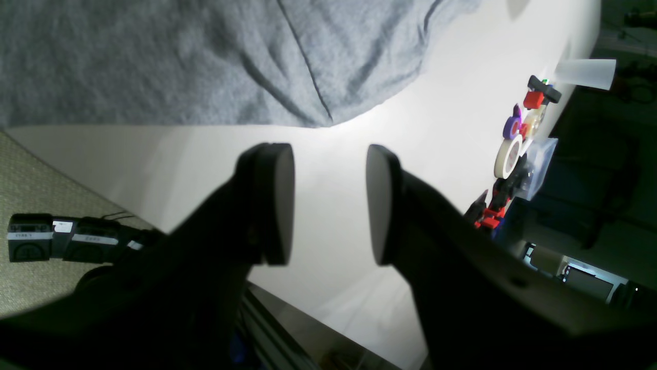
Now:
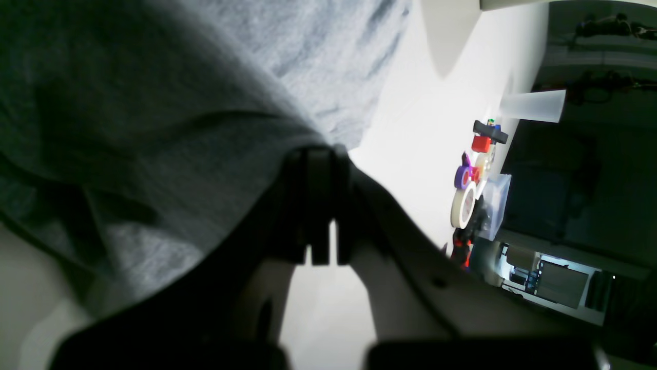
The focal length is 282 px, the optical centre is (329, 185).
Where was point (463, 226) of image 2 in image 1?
[505, 176]
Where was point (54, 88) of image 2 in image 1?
out of view
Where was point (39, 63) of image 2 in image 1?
out of view
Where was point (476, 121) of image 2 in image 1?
[532, 76]
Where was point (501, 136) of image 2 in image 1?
[554, 94]
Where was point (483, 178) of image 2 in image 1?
[530, 137]
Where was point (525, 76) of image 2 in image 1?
[582, 51]
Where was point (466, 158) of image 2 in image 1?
[518, 109]
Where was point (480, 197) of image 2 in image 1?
[524, 155]
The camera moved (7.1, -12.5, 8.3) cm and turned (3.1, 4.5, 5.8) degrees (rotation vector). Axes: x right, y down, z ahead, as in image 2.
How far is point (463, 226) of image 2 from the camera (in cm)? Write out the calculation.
Match in image 1: (505, 176)
Lens distortion: small
Without the rotation = (505, 176) rotated by (-3.1, -4.5, -5.8) degrees = (474, 175)
Shift in y = 175 − 226 = -51 px
Pixels from centre = 175 − 185 = -10 px
Depth = (focal length × move down − pixels from centre × move ahead) / shift = (282 × (-12.5) − (-10) × 8.3) / (-51) = (-3525 − (-83)) / (-51) = -3442 / (-51) = 67.5 cm
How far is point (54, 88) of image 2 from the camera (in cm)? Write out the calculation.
Match in image 1: out of view, so can't triangulate
Depth ≈ 11.5 cm
